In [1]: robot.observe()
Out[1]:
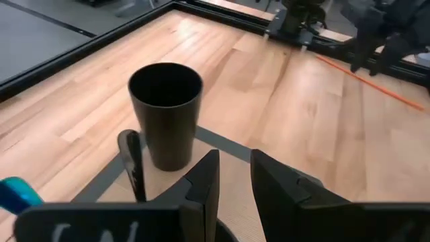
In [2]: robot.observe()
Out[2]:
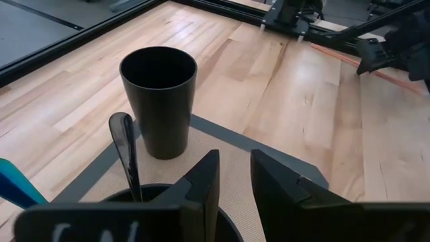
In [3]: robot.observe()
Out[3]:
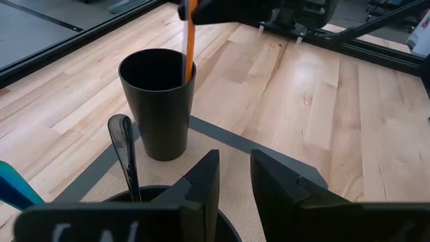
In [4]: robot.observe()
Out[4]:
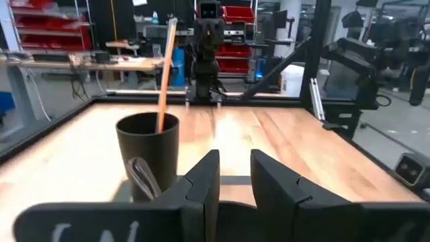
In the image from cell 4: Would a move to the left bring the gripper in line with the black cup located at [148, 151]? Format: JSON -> {"value": true}
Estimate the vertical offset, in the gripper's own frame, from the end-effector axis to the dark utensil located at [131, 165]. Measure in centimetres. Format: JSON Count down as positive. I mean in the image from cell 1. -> {"down_cm": 4.4}
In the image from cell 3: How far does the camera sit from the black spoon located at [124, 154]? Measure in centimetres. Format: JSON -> {"value_cm": 18.5}
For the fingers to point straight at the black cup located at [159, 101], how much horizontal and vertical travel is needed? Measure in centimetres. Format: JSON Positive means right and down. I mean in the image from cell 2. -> {"right_cm": -6.6, "down_cm": -0.3}
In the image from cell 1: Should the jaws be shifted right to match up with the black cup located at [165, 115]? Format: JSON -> {"value": false}
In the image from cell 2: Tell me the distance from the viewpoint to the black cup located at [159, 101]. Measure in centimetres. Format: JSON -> {"value_cm": 21.0}
